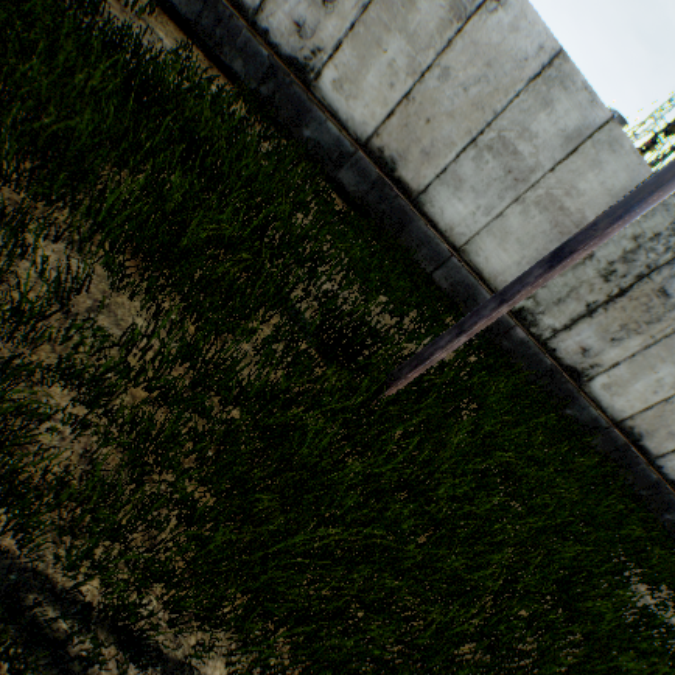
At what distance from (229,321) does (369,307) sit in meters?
2.38

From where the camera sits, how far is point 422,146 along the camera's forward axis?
8599mm

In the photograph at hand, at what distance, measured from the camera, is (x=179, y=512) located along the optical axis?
340 centimetres

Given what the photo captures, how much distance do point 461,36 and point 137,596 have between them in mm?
8236

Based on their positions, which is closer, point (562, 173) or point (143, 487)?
point (143, 487)

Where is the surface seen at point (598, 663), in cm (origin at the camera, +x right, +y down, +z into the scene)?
(316, 395, 552)

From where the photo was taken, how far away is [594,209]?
8.35 meters

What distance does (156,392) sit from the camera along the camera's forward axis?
160 inches

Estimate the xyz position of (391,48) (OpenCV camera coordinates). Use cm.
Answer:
(81, -424, 810)

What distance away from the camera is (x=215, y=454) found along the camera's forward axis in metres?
3.82

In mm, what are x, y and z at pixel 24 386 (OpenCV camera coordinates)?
(-2129, 354, 3391)

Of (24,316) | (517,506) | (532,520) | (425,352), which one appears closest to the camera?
(24,316)

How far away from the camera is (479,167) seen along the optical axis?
8.51 metres

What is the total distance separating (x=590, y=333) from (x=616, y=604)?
185 inches

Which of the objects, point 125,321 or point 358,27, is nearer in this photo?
point 125,321

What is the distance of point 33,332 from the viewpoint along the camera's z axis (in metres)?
3.49

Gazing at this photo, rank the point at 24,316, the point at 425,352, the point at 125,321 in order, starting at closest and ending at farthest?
the point at 24,316, the point at 125,321, the point at 425,352

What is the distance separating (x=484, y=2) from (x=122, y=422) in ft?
24.5

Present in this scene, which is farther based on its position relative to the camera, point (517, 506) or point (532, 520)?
point (517, 506)

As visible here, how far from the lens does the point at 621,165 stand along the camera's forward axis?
26.2 feet

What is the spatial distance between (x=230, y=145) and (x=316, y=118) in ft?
6.69

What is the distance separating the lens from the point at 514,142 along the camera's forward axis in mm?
8227

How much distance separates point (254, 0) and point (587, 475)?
31.3 ft
